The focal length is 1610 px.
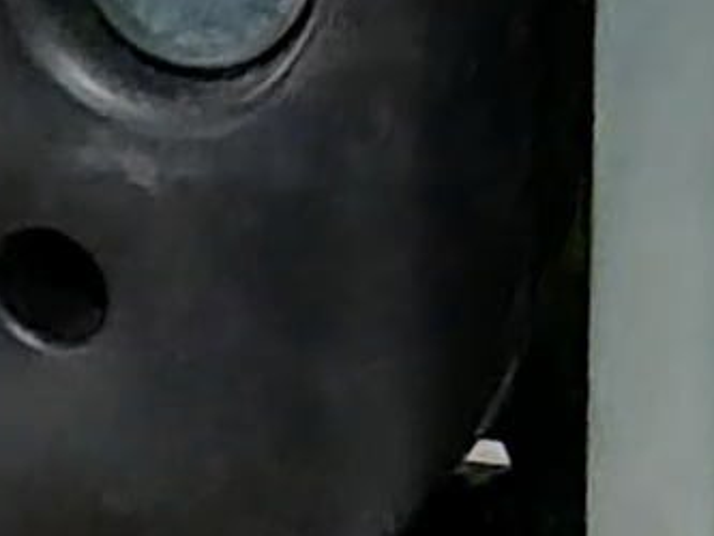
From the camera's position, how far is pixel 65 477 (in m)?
0.29

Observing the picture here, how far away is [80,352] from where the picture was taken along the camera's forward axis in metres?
0.28

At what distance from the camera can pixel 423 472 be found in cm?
27.9

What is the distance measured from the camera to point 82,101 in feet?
0.86

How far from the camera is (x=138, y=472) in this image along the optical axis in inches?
11.29

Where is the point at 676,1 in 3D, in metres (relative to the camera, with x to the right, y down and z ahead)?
(0.041, -0.034, 0.220)

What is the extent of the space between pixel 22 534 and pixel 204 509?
4.1cm

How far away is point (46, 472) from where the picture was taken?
0.29 metres

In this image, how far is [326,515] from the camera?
0.28 m

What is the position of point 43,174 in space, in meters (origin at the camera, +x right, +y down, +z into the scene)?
(-0.053, -0.016, 0.270)

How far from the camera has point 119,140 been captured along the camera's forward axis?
263 millimetres

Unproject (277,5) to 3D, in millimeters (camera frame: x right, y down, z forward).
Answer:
(-13, -42, 261)

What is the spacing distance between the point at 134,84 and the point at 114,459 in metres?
0.07

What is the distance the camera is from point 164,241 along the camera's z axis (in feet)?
0.88
